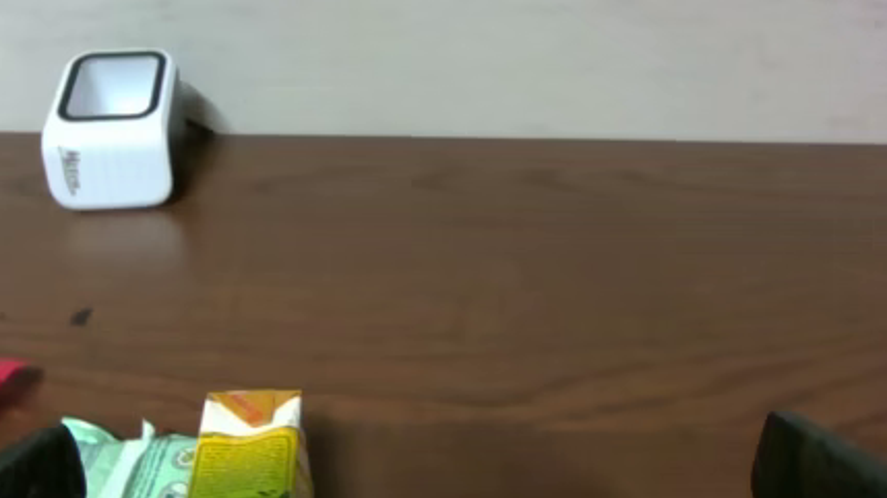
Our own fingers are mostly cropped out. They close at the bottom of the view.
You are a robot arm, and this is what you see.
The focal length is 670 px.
How far does the arm still need to advance before the fingertips are even with the green-and-white package at (137,468), in centimeters? Digits only.

12.4

Is the green-and-white package at (137,468) located at the right of the gripper, in this picture? Answer yes or no.

No.

